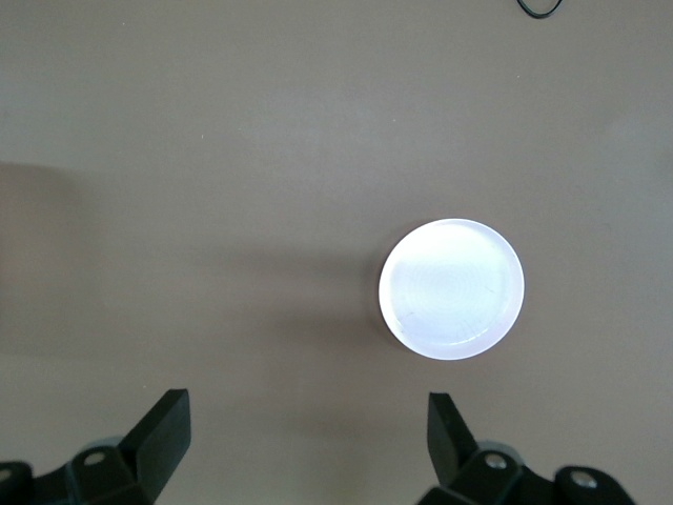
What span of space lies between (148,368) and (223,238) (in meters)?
0.21

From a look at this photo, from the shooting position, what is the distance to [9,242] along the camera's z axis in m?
0.53

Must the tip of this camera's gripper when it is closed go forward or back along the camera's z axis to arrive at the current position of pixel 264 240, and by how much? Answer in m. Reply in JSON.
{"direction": "forward", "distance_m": 0.361}

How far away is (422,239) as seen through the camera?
1.692ft

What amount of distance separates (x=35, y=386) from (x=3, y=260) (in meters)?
0.18

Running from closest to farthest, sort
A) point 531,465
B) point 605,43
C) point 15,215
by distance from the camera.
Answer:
point 605,43 < point 15,215 < point 531,465

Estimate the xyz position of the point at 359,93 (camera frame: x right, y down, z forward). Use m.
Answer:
(0.024, -0.197, 0.498)

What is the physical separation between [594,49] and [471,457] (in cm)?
55.6

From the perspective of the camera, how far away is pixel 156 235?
1.724 feet

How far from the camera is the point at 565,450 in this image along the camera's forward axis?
1.858 ft

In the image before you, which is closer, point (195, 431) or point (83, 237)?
point (83, 237)

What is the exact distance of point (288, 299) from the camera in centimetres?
53.7

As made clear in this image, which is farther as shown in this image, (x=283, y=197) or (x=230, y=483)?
(x=230, y=483)

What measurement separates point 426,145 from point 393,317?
22.1 cm

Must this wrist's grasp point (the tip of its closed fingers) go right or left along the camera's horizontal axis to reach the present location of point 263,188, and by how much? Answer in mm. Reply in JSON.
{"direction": "left", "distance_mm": 85}

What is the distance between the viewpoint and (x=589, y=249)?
524 mm

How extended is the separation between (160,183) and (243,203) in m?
0.11

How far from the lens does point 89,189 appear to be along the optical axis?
0.52 m

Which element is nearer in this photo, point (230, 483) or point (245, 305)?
point (245, 305)

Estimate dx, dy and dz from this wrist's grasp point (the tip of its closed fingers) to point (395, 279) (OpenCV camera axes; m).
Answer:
(0.083, -0.028, 0.358)

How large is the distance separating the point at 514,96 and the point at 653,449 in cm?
52.3

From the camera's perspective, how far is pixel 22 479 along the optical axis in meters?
0.10

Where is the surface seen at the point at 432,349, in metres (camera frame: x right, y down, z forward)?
(0.123, 0.125, 0.533)

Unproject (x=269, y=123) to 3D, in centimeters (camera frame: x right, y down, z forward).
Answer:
(-8.6, -16.2, 50.4)

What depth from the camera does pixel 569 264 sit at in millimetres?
527

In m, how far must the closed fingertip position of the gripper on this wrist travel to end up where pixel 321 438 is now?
0.45

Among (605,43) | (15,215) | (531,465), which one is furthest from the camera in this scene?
(531,465)
